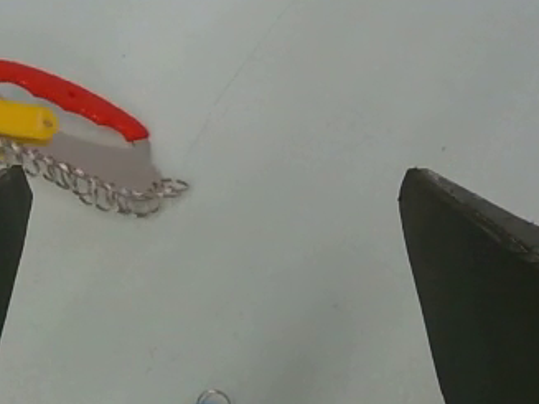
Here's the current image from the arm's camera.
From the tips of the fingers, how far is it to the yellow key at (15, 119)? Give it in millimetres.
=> 268
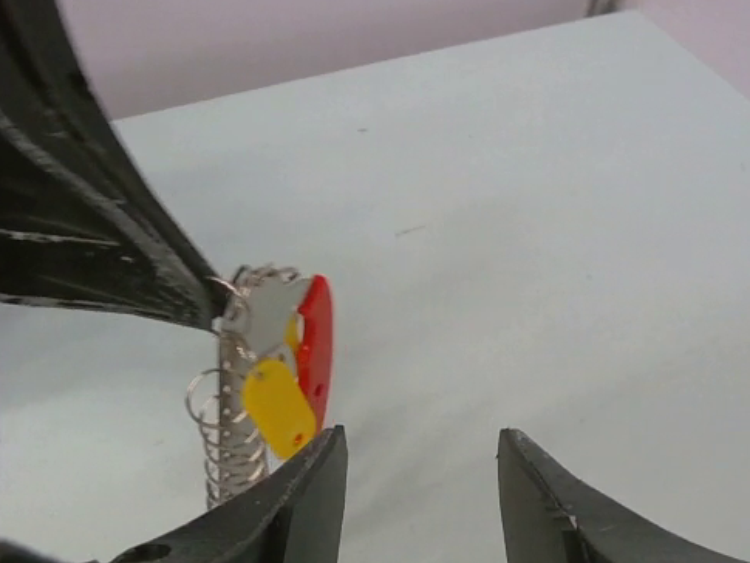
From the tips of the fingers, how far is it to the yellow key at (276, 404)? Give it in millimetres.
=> 96
